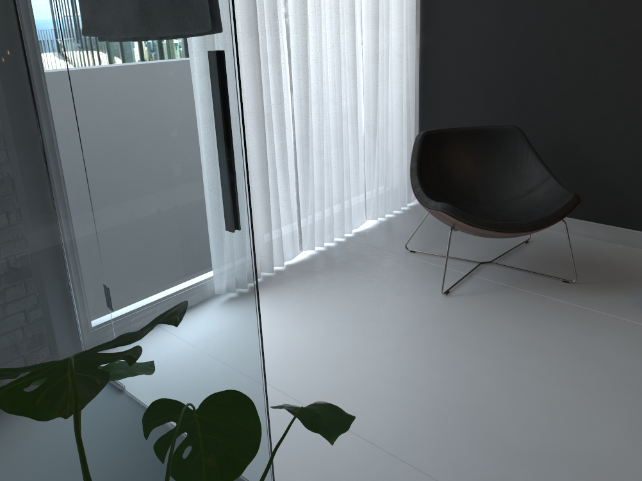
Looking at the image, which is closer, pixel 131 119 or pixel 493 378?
pixel 131 119

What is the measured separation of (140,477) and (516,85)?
297cm

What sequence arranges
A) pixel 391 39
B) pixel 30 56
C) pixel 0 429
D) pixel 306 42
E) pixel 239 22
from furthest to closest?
pixel 391 39, pixel 306 42, pixel 239 22, pixel 0 429, pixel 30 56

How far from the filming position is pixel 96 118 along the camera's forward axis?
3.38 feet

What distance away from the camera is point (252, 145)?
285 centimetres

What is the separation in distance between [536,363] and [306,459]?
997 millimetres

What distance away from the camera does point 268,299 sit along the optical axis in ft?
9.33

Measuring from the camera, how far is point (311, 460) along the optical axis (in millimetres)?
1849

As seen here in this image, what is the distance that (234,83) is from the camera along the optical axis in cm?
124

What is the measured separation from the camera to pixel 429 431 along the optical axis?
6.37 ft

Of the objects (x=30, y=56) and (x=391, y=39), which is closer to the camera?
(x=30, y=56)

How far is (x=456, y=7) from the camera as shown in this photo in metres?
3.44

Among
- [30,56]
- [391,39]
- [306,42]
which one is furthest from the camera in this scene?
[391,39]

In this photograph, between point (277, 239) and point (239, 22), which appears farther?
point (277, 239)

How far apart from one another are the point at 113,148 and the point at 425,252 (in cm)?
241

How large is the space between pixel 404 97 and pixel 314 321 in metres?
1.79

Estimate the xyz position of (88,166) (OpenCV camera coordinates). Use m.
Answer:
(-0.43, -0.14, 1.04)

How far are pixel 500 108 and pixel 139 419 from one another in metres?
2.93

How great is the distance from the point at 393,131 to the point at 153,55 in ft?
9.13

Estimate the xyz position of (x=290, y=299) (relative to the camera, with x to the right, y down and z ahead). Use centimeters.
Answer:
(-15, 29, 284)

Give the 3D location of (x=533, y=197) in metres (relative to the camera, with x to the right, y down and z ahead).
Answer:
(1.12, -0.23, 2.99)

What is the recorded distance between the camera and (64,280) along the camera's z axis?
106cm

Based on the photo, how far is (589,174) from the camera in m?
3.25
